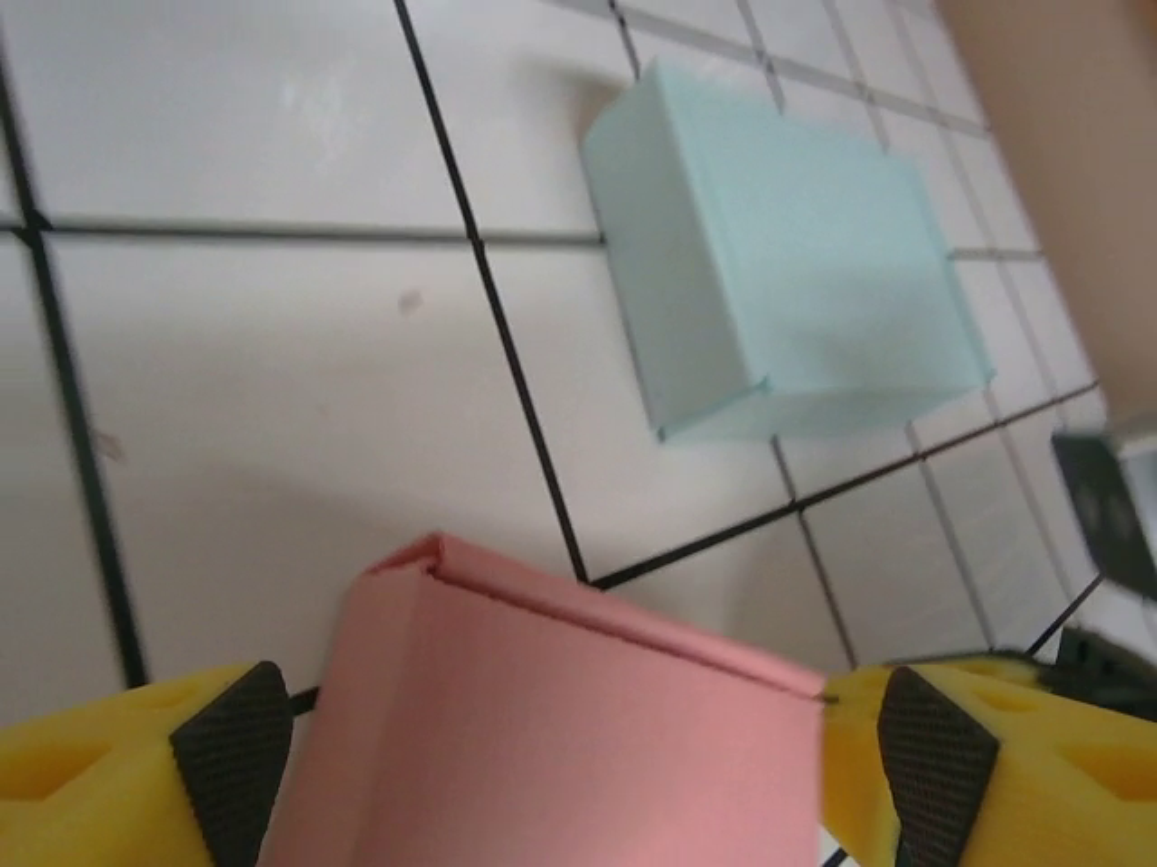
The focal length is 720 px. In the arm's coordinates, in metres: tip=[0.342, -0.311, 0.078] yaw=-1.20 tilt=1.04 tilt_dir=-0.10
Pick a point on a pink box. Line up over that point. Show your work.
Pink box: at (512, 717)
Spot straight below the gripper: (494, 705)
Error right in the image ≈ 0.004 m
Error up in the image ≈ -0.001 m
Image right, in the arm's axes = (cos(yaw), sin(yaw)) = (cos(-1.20), sin(-1.20)) = (0.362, -0.932)
Image up, in the arm's axes = (-sin(yaw), cos(yaw)) = (0.932, 0.362)
Move = error right · image right + error up · image up = 0.004 · (0.362, -0.932) + (-0.001) · (0.932, 0.362) = (0.001, -0.004) m
New position = tip + move = (0.342, -0.311) + (0.001, -0.004) = (0.343, -0.315) m
Length of the move = √(0.001² + (-0.004)²) = 0.004 m
Lined up before moving (within 0.02 m)? 0.004 < 0.02, so yes
